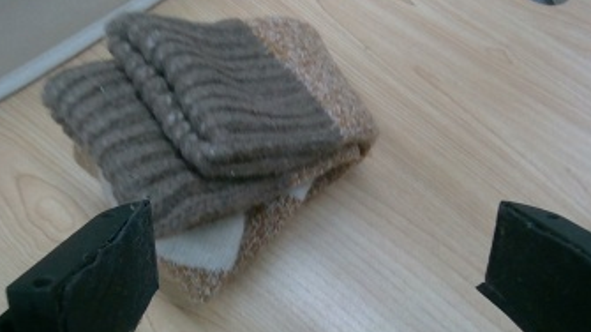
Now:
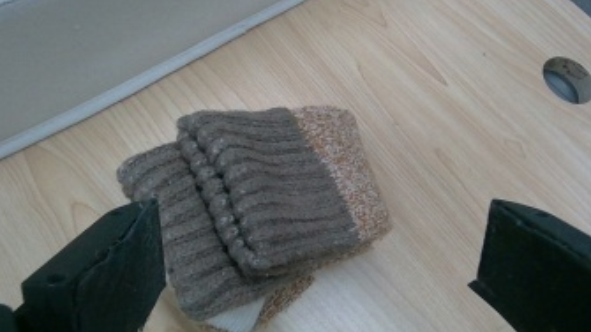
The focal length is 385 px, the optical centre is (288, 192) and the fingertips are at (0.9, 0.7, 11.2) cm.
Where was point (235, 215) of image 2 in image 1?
[183, 110]
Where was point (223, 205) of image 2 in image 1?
[168, 104]
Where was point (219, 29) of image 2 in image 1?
out of view
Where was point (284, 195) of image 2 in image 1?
[245, 94]
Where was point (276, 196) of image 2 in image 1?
[232, 91]
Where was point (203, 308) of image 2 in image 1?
[158, 219]
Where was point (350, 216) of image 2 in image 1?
[326, 114]
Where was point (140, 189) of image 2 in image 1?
[66, 101]
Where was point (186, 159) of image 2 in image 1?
[121, 68]
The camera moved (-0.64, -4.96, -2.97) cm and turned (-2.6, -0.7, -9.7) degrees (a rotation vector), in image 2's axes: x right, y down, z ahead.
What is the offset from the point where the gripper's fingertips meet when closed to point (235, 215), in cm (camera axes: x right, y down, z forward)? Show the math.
Match in image 1: (183, 110)
Lens distortion: small
Corrected for the turn = (183, 110) rotated by (2.6, 0.7, 9.7) degrees = (204, 76)
Shift in y = 76 - 215 = -139 px
Pixels from centre = 76 - 192 = -116 px
Depth = (focal length · move down - pixels from centre · move ahead) / shift = (385 · (-4.96) - (-116) · (-2.97)) / (-139) = (-1909.6 - 344.52) / (-139) = -2254.12 / (-139) = 16.2 cm
Right of the camera = (x - centre x) · depth / focal length = (235 - 288) · 16.2 / 385 = -2.2 cm
Down from the camera = (y - centre y) · depth / focal length = (215 - 192) · 16.2 / 385 = 1.0 cm
Offset = (right, down, depth) - fingertips = (-2.2, 1.0, 16.2) - (0.9, 0.7, 11.2) = (-3.1, 0.3, 5.0) cm
Between the fingers? no
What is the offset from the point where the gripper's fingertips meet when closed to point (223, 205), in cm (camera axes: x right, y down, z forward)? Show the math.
Match in image 1: (168, 104)
Lens distortion: small
Corrected for the turn = (168, 104) rotated by (2.6, 0.7, 9.7) degrees = (190, 67)
Shift in y = 67 - 205 = -138 px
Pixels from centre = 67 - 192 = -125 px
Depth = (focal length · move down - pixels from centre · move ahead) / shift = (385 · (-4.96) - (-125) · (-2.97)) / (-138) = (-1909.6 - 371.25) / (-138) = -2280.85 / (-138) = 16.5 cm
Right of the camera = (x - centre x) · depth / focal length = (223 - 288) · 16.5 / 385 = -2.8 cm
Down from the camera = (y - centre y) · depth / focal length = (205 - 192) · 16.5 / 385 = 0.6 cm
Offset = (right, down, depth) - fingertips = (-2.8, 0.6, 16.5) - (0.9, 0.7, 11.2) = (-3.7, -0.1, 5.3) cm
Between the fingers? no
